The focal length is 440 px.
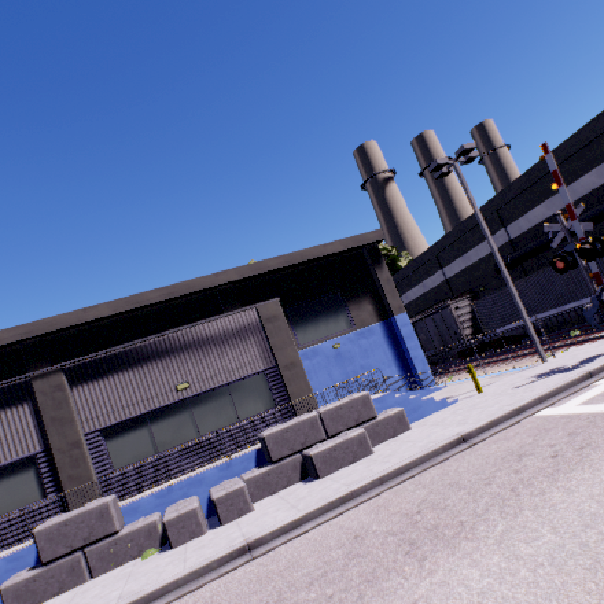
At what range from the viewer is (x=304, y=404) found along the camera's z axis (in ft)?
55.6

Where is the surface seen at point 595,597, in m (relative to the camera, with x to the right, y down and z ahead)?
(2.86, 2.90, 4.00)

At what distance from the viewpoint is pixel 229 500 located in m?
12.2

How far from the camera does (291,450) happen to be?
1393cm

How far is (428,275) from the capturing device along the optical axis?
43360mm

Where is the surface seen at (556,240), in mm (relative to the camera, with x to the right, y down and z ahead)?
(9420, -2213, 15784)

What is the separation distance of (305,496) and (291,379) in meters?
5.97

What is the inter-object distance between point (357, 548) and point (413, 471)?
352cm

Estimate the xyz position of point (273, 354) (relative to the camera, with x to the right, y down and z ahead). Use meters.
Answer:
(-1.07, 2.13, 17.27)

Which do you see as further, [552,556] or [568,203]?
[568,203]

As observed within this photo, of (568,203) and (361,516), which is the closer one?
(361,516)

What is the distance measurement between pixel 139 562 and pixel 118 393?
5.92m

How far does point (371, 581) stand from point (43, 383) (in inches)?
523

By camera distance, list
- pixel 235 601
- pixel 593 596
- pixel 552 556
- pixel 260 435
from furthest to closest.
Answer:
pixel 260 435 > pixel 235 601 > pixel 552 556 > pixel 593 596

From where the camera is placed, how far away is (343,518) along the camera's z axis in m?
9.38

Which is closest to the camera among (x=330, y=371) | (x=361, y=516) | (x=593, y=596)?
(x=593, y=596)

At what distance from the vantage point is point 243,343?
17.3 meters

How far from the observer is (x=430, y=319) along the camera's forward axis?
119ft

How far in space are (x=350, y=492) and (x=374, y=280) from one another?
19843 mm

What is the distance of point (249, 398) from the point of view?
665 inches

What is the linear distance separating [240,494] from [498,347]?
24.0 metres

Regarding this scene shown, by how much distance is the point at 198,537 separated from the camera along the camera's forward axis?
1178 cm

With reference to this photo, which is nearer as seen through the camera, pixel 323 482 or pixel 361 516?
pixel 361 516
